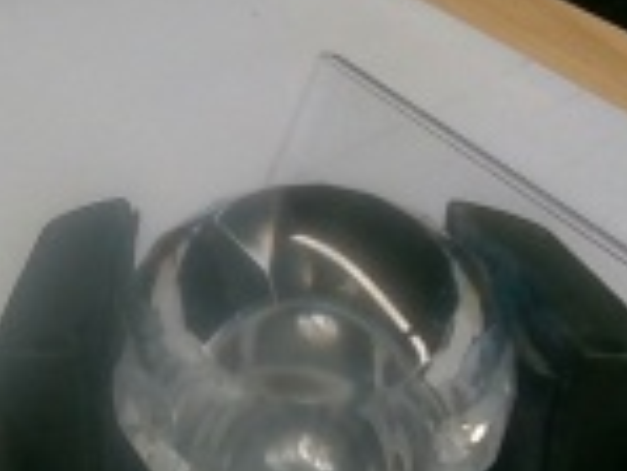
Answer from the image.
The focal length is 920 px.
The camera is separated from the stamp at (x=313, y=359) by 83 millimetres.
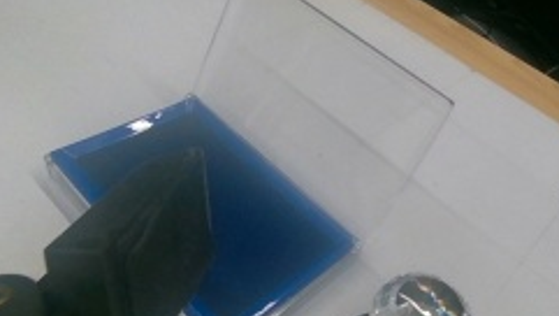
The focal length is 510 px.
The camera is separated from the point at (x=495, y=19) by 1894 millimetres.
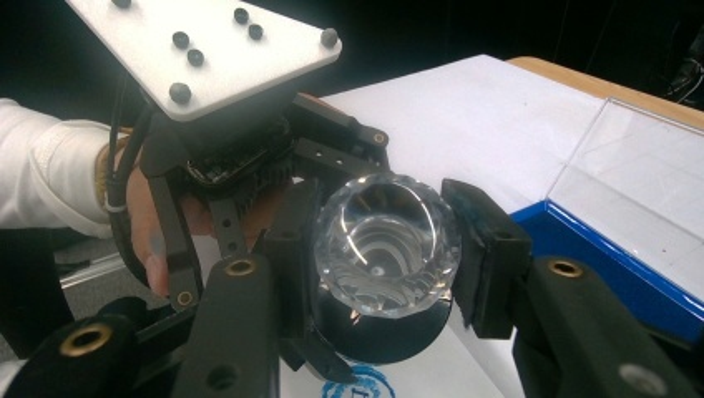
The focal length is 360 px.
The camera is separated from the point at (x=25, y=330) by 326 millimetres.
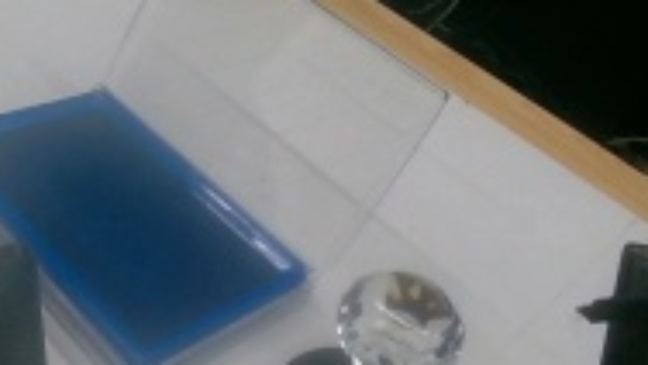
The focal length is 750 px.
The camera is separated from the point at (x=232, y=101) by 314 millimetres.
